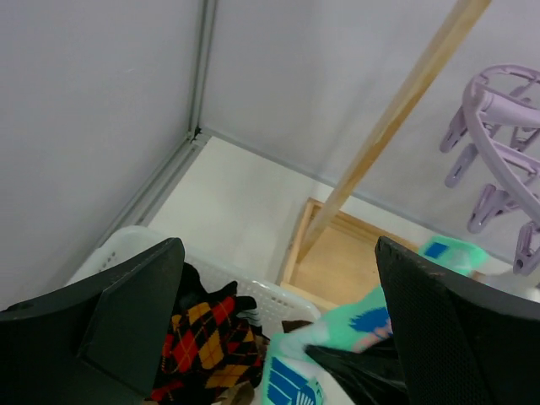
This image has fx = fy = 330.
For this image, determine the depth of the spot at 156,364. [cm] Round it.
12 cm.
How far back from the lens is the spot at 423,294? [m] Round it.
0.10 m.
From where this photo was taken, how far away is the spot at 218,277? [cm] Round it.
51 cm.
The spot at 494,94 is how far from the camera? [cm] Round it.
36 cm.
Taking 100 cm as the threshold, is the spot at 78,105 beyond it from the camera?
Nope.
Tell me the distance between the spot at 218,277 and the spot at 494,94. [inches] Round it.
17 in.
